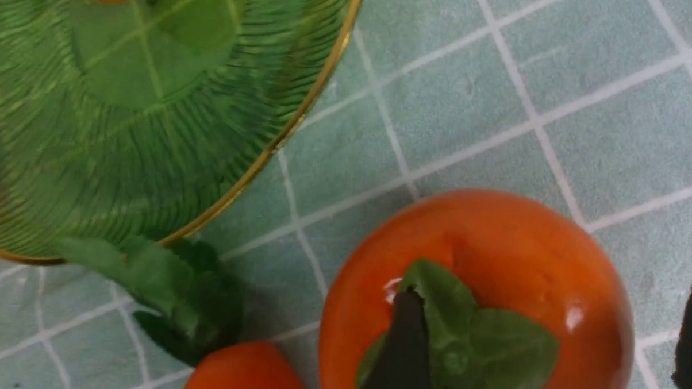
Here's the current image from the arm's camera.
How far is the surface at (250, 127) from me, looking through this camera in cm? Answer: The surface at (250, 127) appears at a camera distance of 21.4 centimeters.
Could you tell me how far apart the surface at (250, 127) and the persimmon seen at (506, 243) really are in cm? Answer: The 3D distance between the surface at (250, 127) and the persimmon seen at (506, 243) comes to 12.2 centimeters.
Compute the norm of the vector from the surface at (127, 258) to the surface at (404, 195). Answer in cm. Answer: In the real scene, the surface at (127, 258) and the surface at (404, 195) are separated by 10.0 centimeters, point to point.
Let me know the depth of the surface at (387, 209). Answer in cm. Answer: The z-distance from the camera to the surface at (387, 209) is 19.6 centimeters.
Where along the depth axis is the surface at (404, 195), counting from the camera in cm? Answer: The distance between the lens and the surface at (404, 195) is 19.5 centimeters.
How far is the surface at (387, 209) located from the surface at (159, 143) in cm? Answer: The segment joining the surface at (387, 209) and the surface at (159, 143) has a length of 11.2 centimeters.
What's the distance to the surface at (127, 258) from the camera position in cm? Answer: The estimated depth of the surface at (127, 258) from the camera is 17.9 centimeters.
